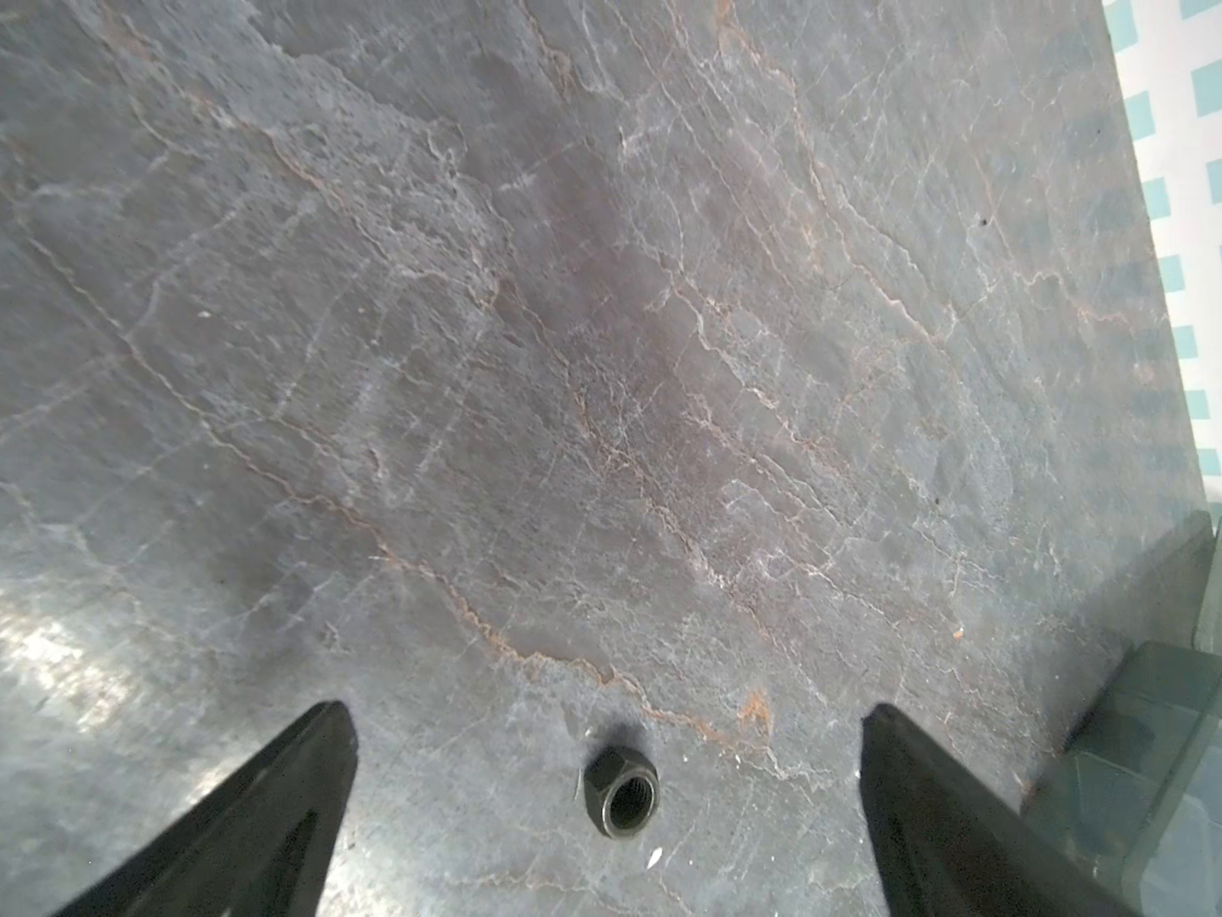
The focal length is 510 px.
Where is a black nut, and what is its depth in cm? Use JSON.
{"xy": [619, 781], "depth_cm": 15.3}
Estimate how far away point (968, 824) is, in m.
0.067
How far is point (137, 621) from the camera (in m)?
0.109
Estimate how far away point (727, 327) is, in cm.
18.4
